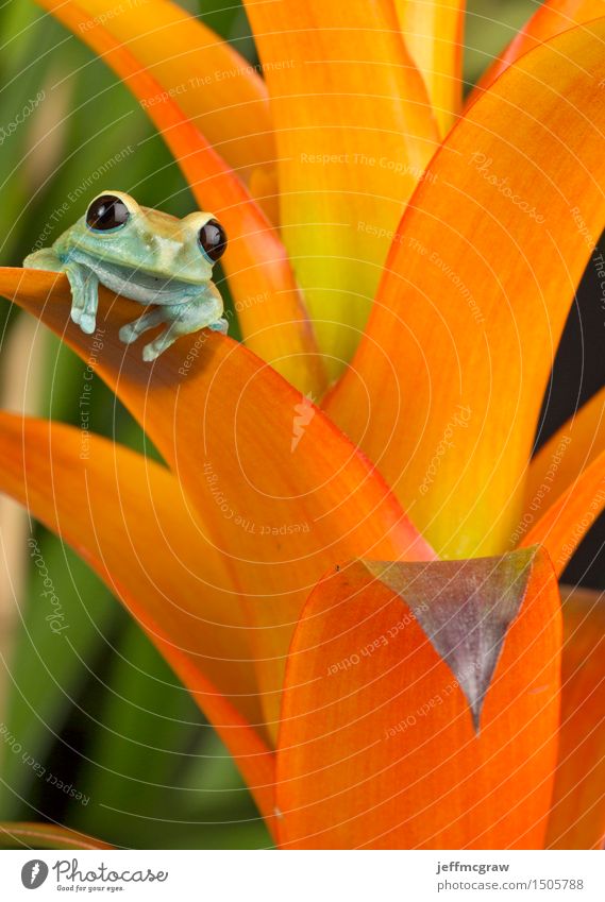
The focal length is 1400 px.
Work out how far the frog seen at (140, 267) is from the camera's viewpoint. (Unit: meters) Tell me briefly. Close to 0.181 m.
